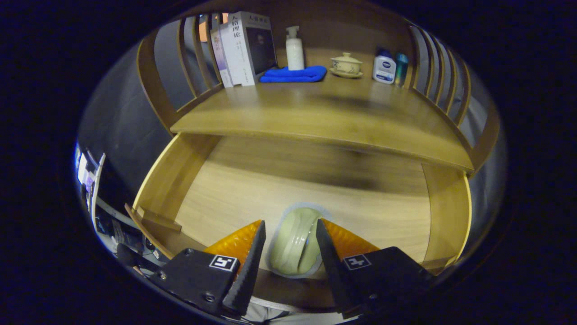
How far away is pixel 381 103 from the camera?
186 mm

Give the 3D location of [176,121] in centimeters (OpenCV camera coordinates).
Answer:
(-22.9, -9.7, 20.3)

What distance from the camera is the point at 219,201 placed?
229 millimetres

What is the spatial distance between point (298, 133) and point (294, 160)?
133 mm

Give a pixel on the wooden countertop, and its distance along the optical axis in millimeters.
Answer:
[324, 117], 159 millimeters

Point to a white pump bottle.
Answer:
[295, 48]

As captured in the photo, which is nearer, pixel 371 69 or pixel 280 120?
pixel 280 120

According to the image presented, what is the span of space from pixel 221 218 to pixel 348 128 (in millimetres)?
242

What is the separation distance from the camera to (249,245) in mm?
89

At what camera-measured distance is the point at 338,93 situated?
8.26 inches

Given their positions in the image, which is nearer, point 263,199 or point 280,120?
point 280,120

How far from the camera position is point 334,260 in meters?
0.070

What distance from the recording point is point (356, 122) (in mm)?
149

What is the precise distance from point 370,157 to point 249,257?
279 millimetres

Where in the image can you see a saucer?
(346,75)

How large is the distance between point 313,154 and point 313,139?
0.141 metres

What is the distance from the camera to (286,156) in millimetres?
283

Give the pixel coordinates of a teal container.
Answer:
(401,69)

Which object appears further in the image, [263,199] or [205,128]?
[263,199]

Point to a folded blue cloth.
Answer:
(293,74)

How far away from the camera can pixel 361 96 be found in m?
0.201

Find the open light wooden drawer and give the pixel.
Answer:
[180, 180]

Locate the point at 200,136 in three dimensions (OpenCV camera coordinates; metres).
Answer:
(-0.197, -0.069, 0.260)
